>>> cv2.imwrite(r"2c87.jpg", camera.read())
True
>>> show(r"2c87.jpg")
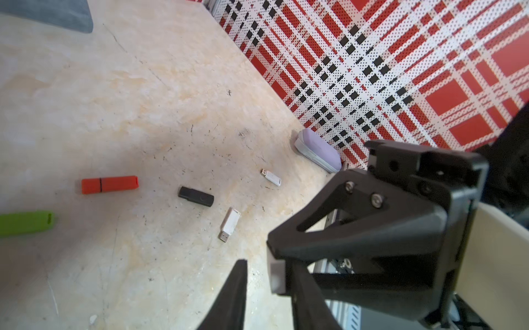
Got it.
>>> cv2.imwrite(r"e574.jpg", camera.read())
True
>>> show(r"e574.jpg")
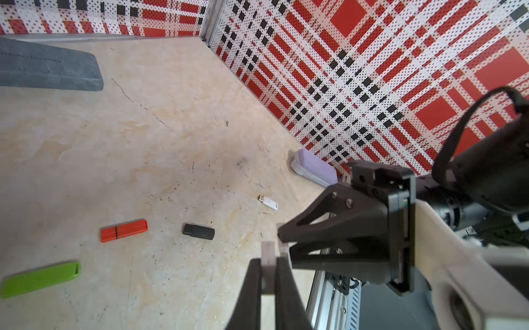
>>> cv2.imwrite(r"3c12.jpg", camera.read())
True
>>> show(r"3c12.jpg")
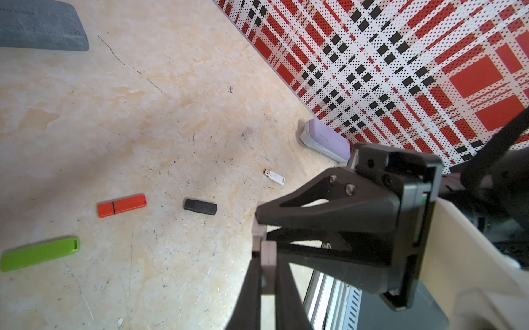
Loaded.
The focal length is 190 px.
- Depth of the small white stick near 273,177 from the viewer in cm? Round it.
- approx. 43 cm
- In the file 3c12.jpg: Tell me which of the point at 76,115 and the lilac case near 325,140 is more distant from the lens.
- the lilac case near 325,140
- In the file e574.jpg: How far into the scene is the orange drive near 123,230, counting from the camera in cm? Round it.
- approx. 27 cm
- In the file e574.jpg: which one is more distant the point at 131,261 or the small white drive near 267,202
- the small white drive near 267,202
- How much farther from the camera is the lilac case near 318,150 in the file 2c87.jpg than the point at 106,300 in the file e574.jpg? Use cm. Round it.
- 31 cm
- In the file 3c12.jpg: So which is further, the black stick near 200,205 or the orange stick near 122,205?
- the black stick
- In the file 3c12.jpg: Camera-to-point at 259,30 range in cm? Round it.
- approx. 63 cm
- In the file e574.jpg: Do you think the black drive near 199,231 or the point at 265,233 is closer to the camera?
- the black drive near 199,231
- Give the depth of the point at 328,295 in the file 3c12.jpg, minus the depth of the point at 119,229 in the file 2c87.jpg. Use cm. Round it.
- 17 cm
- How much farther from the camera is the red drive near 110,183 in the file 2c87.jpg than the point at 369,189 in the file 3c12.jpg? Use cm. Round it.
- 12 cm
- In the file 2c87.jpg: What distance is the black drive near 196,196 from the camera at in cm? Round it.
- approx. 29 cm
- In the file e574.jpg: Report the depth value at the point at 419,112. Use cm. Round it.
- approx. 55 cm
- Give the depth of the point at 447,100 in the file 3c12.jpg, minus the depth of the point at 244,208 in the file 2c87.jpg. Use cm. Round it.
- 15 cm
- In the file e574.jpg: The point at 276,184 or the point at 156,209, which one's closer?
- the point at 156,209
